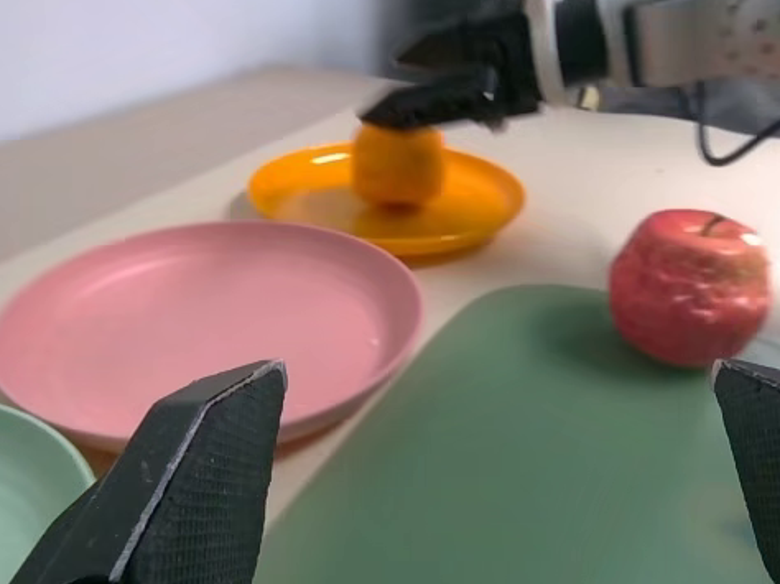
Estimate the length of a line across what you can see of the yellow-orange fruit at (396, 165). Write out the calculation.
Real size ≈ 6.1 cm
Opposite edges: (352, 165), (443, 165)
Size in pixels = 443 - 352 = 91 px
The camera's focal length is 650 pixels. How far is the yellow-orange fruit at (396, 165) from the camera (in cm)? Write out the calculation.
Distance from the camera = focal length · real size / size in pixels = 650 · 6.1 / 91 = 43.6 cm
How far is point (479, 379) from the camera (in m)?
0.306
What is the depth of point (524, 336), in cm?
33.9
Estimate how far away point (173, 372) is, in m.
0.291
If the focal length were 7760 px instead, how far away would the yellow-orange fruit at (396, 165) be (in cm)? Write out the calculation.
Distance from the camera = focal length · real size / size in pixels = 7760 · 6.1 / 91 = 520.2 cm
